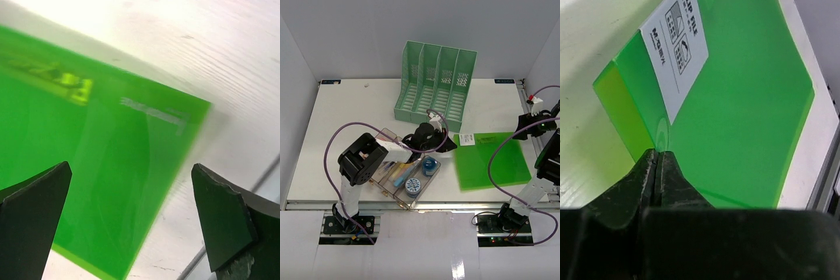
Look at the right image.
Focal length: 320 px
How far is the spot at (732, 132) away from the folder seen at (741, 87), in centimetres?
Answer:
5.0 centimetres
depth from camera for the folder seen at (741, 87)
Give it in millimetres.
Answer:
306 millimetres
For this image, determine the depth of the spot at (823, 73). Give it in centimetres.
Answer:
55.2 centimetres
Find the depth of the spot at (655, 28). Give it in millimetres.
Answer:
150 millimetres
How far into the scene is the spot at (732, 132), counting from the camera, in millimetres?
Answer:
284 millimetres
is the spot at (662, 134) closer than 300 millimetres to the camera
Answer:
yes
